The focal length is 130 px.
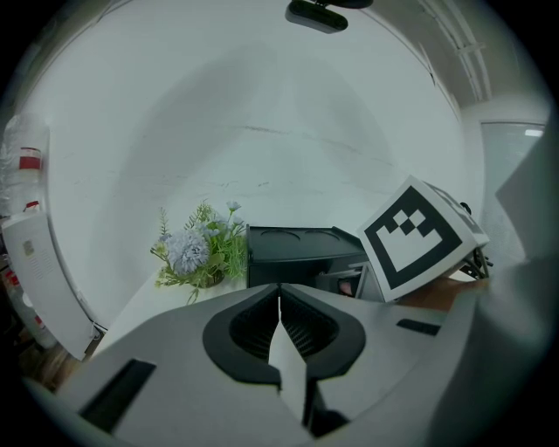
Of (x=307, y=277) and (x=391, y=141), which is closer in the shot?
(x=307, y=277)

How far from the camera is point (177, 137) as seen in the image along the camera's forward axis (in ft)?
0.742

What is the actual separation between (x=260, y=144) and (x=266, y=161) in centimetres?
4.2

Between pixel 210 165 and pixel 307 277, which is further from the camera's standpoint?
pixel 210 165

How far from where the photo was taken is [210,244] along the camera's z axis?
0.170 meters

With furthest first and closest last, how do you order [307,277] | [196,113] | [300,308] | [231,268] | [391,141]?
1. [391,141]
2. [196,113]
3. [307,277]
4. [231,268]
5. [300,308]

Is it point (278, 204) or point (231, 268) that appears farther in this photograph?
point (278, 204)

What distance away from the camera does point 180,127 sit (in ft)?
0.723

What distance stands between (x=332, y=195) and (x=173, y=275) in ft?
1.211

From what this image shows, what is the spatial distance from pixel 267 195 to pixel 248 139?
136 mm

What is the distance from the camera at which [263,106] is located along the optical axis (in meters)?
0.246

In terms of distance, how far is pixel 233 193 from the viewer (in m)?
0.287

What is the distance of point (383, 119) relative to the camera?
304 mm

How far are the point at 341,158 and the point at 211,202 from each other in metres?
0.345

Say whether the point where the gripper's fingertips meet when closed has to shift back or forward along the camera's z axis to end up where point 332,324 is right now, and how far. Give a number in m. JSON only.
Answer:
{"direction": "back", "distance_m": 0.054}

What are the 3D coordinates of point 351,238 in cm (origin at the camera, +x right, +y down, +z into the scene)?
(16.2, 3.7, 27.4)

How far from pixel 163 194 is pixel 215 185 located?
0.134 metres

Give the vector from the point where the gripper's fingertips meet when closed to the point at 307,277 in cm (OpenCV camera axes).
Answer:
(3.5, 3.2, 8.6)

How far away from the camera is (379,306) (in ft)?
0.199

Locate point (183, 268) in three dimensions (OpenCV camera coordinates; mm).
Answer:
(-116, 56, 136)

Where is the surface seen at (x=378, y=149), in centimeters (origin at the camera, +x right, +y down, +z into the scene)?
(31.6, -23.2, 32.9)

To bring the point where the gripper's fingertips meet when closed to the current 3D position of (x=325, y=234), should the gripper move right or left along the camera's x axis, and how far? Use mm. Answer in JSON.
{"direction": "right", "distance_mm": 103}

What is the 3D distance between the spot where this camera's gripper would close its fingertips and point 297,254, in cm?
9.3

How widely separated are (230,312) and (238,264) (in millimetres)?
103

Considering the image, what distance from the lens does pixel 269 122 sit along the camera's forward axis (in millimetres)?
260

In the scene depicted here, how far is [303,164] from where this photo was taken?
11.87 inches

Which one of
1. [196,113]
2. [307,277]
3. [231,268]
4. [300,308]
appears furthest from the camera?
[196,113]
